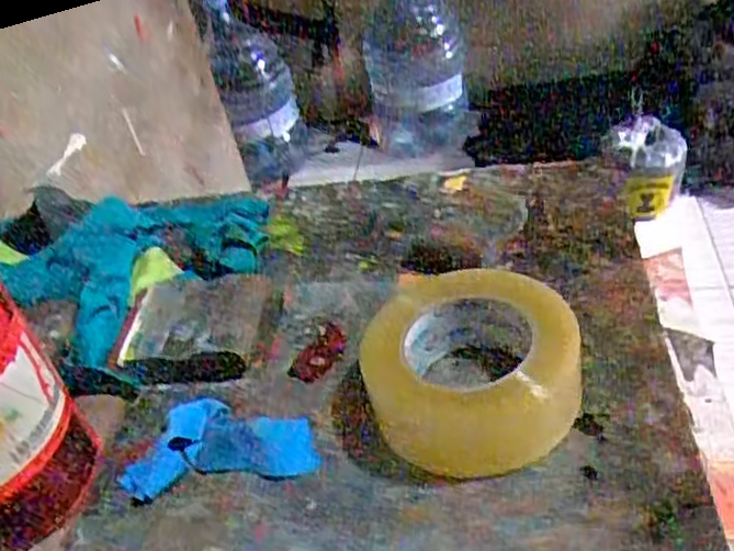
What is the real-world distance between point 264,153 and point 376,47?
39.7 cm

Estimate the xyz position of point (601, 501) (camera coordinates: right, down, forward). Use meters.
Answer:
(0.128, 0.123, 0.413)

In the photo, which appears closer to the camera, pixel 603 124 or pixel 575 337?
pixel 575 337

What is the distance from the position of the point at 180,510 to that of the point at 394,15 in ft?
4.347

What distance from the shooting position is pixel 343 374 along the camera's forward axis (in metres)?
0.516

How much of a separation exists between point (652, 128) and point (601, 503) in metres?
1.263

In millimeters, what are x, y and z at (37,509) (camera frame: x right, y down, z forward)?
(-184, 131, 442)

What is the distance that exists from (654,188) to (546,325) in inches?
45.66

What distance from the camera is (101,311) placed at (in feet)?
1.903

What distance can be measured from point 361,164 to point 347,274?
1527 mm

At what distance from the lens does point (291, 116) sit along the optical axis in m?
1.903

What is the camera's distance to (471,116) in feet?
6.159

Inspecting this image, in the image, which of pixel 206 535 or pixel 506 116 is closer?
pixel 206 535

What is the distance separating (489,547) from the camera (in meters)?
0.404

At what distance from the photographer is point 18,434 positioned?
396 millimetres

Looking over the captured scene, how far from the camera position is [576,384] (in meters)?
0.459

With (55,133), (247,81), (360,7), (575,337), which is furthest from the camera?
(247,81)

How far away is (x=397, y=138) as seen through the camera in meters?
1.999

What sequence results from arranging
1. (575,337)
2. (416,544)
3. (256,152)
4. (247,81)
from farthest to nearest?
(256,152) → (247,81) → (575,337) → (416,544)

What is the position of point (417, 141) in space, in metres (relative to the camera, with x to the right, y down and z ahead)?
(0.130, -0.346, 1.972)

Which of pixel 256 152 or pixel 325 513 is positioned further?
pixel 256 152

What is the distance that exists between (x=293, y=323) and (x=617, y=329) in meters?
0.230

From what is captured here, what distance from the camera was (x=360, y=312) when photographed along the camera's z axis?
556mm
